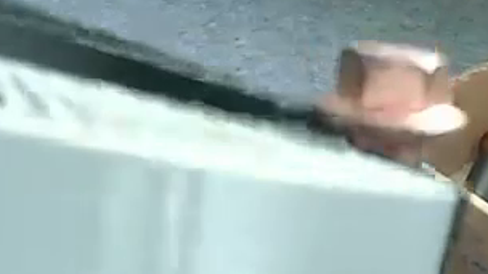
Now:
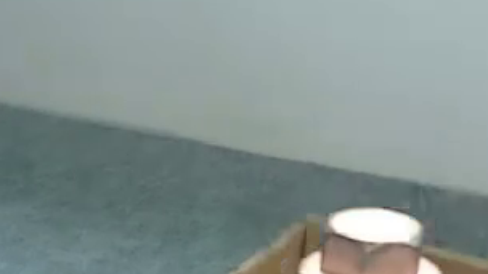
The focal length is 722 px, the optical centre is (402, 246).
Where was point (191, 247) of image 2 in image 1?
[460, 34]
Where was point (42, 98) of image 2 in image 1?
out of view
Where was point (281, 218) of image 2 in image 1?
out of view
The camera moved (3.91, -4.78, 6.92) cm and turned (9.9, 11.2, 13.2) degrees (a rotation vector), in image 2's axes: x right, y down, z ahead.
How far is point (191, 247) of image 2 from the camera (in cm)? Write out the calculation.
Match in image 1: (460, 34)
Lens distortion: small
With the camera's turn undone = (460, 34) rotated by (-9.9, -11.2, -13.2) degrees = (285, 171)
Parallax in x = 285 - 191 = 94 px
Pixels from centre = 285 - 402 = -117 px
Depth = (focal length · move right - pixels from centre · move ahead) / parallax = (722 · 3.91 - (-117) · 6.92) / 94 = (2823.02 - (-809.64)) / 94 = 3632.66 / 94 = 38.6 cm
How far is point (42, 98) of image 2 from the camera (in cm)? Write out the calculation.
Match in image 1: out of view, so can't triangulate
Depth ≈ 56.6 cm
